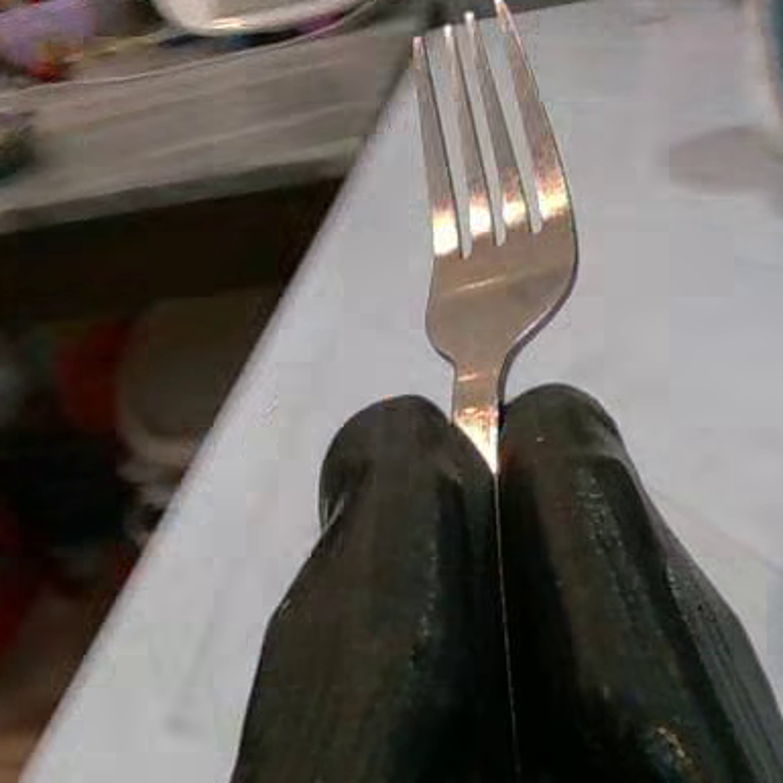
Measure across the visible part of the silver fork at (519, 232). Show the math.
True span ≈ 2.1 cm
Edge pixels: (433, 237), (575, 229)
Span in the image = √((575 − 433)² + (237 − 229)²) = 142 px
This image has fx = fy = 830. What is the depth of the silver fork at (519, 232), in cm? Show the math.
Distance from the camera = focal length × true span / span in the image = 830 × 2.1 / 142 = 12.3 cm
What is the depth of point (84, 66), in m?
1.001
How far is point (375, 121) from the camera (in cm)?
54.6
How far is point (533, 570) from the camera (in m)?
0.069
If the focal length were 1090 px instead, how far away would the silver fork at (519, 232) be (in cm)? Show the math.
Distance from the camera = focal length × true span / span in the image = 1090 × 2.1 / 142 = 16.1 cm
